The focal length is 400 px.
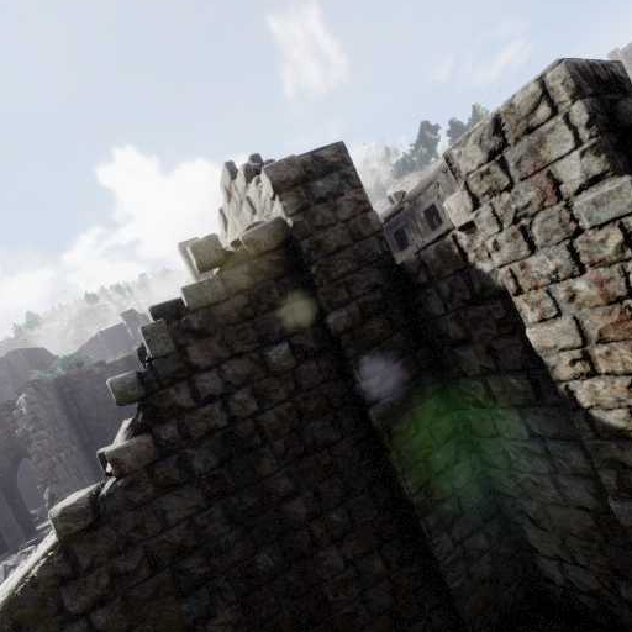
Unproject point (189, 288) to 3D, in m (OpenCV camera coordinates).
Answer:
(-1.68, -0.36, 5.40)

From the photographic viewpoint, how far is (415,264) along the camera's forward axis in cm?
552

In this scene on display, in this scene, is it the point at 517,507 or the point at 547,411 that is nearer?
the point at 547,411

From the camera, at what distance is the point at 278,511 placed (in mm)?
5239

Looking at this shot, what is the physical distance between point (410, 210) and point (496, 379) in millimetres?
13547

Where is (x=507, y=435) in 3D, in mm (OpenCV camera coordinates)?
(2617, 1624, 5177)

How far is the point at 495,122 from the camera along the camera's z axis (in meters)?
3.65

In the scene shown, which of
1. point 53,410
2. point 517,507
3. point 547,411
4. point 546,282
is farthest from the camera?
point 53,410

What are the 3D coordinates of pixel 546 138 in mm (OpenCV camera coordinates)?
(1958, -1497, 3362)

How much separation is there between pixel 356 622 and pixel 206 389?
12.6 feet

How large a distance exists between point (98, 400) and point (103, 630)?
20.3 m

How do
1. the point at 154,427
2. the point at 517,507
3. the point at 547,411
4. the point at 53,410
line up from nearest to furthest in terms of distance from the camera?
the point at 547,411 < the point at 154,427 < the point at 517,507 < the point at 53,410

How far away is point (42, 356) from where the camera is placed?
41.1 m

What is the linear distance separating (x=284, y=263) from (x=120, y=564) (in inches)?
171

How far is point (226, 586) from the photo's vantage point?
4.92 meters

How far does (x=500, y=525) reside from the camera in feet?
18.7

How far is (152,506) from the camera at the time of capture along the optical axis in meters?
4.89

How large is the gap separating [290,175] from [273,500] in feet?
14.7

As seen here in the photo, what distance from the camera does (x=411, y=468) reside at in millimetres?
5492

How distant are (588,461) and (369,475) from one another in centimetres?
276

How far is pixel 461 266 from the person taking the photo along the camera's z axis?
193 inches

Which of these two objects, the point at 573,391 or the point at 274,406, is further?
the point at 274,406

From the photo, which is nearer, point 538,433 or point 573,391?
point 573,391
